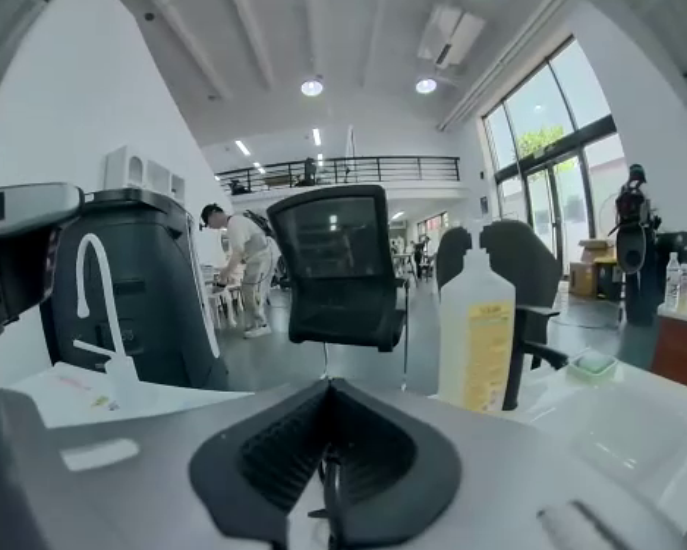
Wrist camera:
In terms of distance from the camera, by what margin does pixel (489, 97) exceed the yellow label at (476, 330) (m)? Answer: 3.71
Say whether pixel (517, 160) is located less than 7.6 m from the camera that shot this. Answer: yep
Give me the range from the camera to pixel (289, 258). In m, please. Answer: 0.90
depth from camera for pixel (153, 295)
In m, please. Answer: 0.60
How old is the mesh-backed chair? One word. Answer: Unknown
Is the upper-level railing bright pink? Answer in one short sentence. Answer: No, the railing is black.
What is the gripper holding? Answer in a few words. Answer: Nothing, it's empty.
